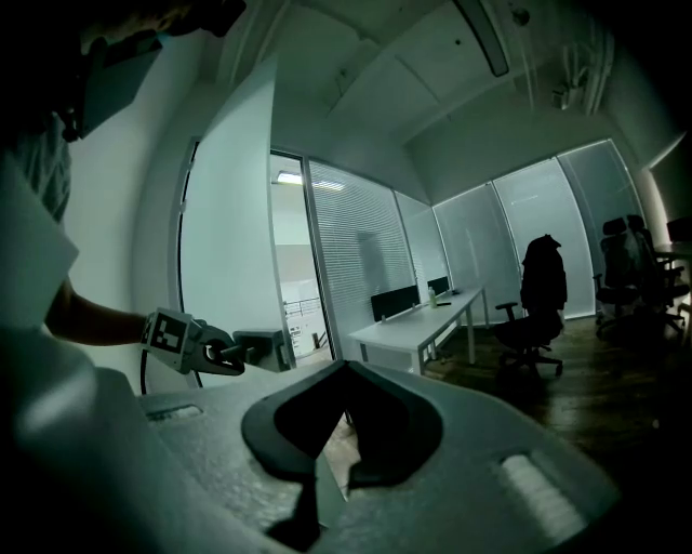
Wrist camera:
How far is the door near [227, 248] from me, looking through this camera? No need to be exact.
83 cm

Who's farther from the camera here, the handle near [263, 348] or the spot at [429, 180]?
The spot at [429, 180]

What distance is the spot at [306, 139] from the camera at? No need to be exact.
130 cm

